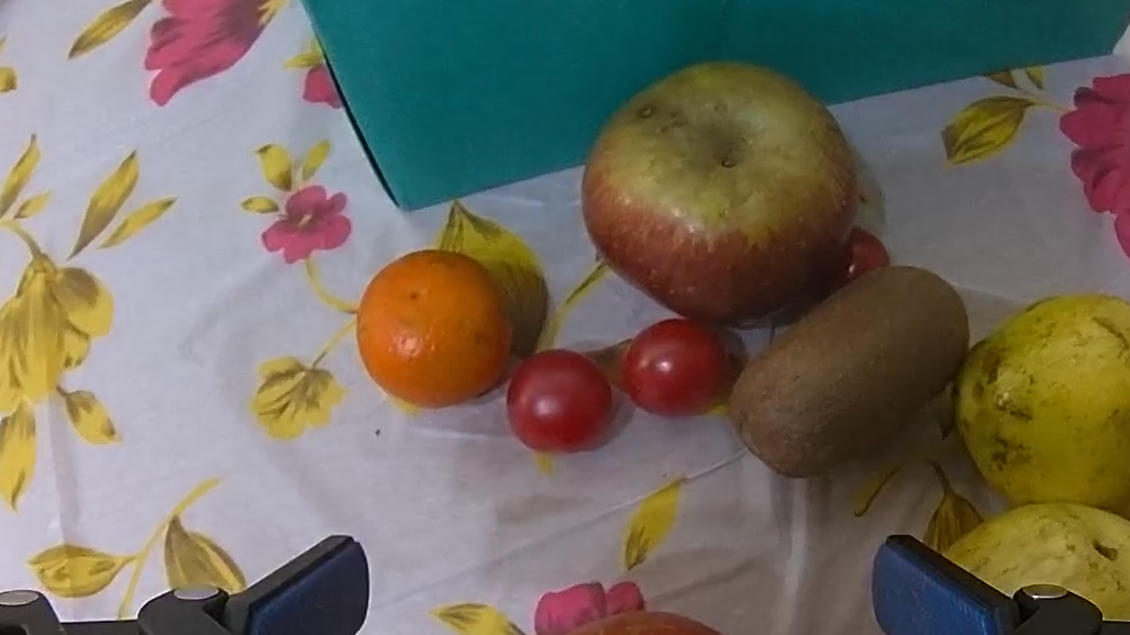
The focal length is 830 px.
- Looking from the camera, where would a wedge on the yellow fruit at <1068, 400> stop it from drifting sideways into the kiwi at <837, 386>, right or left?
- left
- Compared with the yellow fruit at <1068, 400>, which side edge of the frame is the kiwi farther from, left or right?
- right
